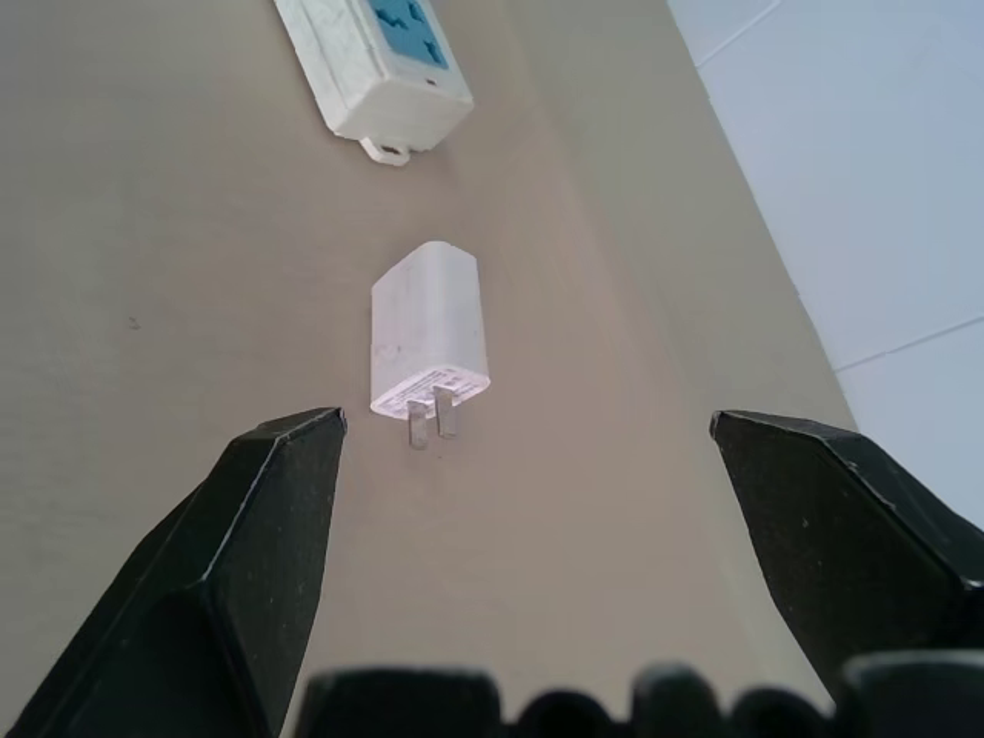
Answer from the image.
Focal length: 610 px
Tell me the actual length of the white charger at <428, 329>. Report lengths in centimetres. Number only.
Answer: 5.7
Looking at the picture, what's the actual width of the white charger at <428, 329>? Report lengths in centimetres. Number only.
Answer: 3.7
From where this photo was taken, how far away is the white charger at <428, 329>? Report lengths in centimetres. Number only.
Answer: 18.5
